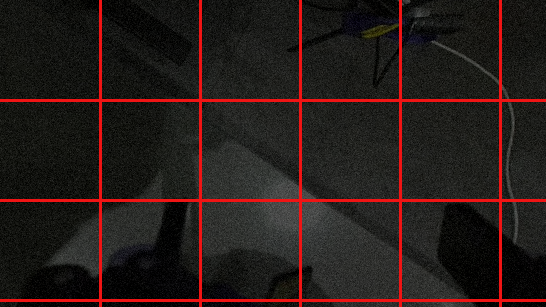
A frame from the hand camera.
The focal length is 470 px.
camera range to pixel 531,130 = 206.5 centimetres.
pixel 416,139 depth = 167.8 centimetres.
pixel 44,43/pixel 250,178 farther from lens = Pixel 250,178.
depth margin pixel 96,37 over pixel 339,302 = 78.4 centimetres.
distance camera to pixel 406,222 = 164.0 centimetres.
